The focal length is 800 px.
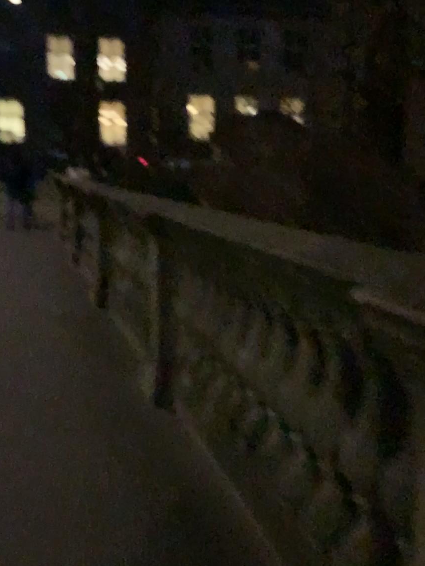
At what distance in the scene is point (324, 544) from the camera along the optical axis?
2.36 metres

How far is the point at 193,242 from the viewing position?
3.80 m

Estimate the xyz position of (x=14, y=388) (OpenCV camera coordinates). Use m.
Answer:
(-1.19, 0.63, 4.77)

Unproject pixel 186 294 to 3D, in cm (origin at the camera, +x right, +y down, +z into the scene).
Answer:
(-14, 6, 414)

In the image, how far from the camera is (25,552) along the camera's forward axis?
2723 mm

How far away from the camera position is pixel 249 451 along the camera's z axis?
123 inches

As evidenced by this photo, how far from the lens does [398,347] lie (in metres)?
1.71

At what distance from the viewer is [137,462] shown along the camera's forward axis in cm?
356

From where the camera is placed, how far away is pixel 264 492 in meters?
2.90

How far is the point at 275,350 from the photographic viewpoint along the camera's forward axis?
2.93 metres

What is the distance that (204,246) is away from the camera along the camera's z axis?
3607mm

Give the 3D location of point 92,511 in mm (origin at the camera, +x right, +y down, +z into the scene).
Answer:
(-462, 883, 3055)
